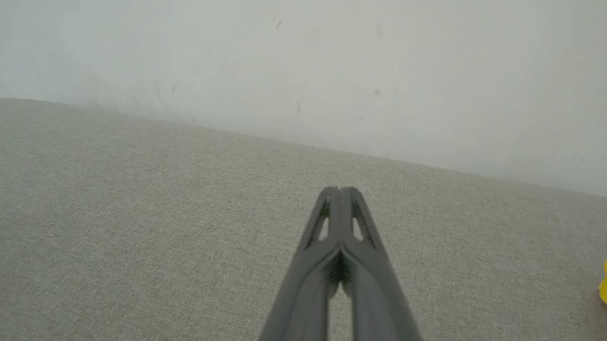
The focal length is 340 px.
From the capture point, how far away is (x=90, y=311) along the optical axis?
0.244 metres

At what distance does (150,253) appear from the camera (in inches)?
11.19

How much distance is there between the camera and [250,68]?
54.3 centimetres

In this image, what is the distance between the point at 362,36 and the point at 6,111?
531 mm

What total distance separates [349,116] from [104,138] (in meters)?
0.335

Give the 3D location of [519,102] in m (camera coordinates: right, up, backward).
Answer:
(0.299, 0.094, -0.435)

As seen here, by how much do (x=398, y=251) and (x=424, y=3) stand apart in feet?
1.033

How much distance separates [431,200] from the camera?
345 millimetres

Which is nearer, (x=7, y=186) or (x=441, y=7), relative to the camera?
(x=7, y=186)

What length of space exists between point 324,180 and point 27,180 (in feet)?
0.977

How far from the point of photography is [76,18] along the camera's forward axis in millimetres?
597

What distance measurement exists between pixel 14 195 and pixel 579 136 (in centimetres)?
67.0

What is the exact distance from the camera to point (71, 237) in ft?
0.976

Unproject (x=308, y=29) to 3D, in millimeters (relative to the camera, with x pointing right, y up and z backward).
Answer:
(7, 201, -477)

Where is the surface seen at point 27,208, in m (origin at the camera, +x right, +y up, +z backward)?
(-0.246, -0.034, -0.327)

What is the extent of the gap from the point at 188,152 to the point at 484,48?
394mm

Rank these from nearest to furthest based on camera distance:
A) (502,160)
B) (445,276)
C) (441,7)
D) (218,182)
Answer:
(445,276), (218,182), (441,7), (502,160)

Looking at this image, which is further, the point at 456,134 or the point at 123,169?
the point at 456,134

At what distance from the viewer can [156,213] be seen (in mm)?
322

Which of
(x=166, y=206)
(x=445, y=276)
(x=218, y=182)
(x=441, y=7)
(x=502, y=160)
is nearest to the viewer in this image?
(x=445, y=276)

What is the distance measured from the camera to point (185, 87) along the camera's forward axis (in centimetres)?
61.0

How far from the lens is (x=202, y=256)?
281 mm
